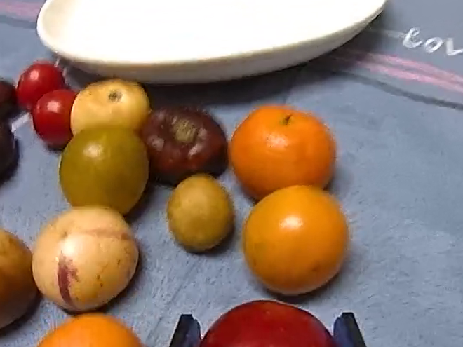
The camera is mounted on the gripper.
Quick one: the round yellow fruit at pixel x=109, y=102 or the white plate, which is farther out from the camera?

white plate

Of the red tomato at pixel x=51, y=112 and the orange at pixel x=297, y=235, which sits deeper in the scene?

red tomato

How about the orange at pixel x=297, y=235, does it exceed 0.8 inches across?

Yes

